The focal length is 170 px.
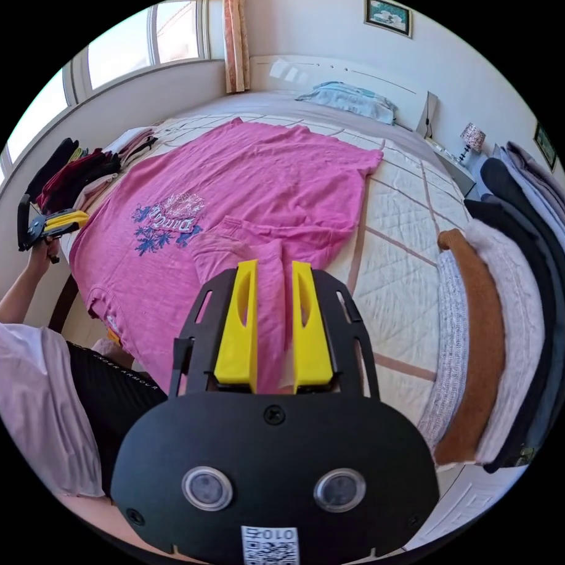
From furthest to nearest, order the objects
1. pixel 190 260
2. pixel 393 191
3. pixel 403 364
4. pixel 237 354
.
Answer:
pixel 393 191, pixel 190 260, pixel 403 364, pixel 237 354

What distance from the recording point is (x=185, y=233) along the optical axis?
0.228m

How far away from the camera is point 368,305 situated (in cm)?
19.0

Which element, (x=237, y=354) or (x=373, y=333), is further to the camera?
(x=373, y=333)

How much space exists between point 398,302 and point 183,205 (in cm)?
37.0

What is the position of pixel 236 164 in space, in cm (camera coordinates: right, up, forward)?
(-10.1, 26.5, 32.7)

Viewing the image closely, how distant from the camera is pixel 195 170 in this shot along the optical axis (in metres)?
0.317

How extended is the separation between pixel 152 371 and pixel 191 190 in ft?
1.028

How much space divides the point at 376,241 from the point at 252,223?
0.187 m

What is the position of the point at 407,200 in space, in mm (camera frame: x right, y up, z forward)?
(282, 185, 304)

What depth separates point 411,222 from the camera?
10.62 inches

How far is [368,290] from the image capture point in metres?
0.199

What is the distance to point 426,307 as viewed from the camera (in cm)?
19.2

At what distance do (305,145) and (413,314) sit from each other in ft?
1.590

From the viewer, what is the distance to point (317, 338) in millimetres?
73

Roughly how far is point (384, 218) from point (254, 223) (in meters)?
0.225

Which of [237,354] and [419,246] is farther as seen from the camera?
[419,246]

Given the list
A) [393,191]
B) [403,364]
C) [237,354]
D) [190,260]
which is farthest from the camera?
[393,191]

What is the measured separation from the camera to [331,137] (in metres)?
0.451

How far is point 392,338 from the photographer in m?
0.171

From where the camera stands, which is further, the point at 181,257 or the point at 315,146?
the point at 315,146

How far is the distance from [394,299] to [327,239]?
0.387ft

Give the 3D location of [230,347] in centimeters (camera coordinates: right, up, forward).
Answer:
(-2.2, -2.7, 6.8)
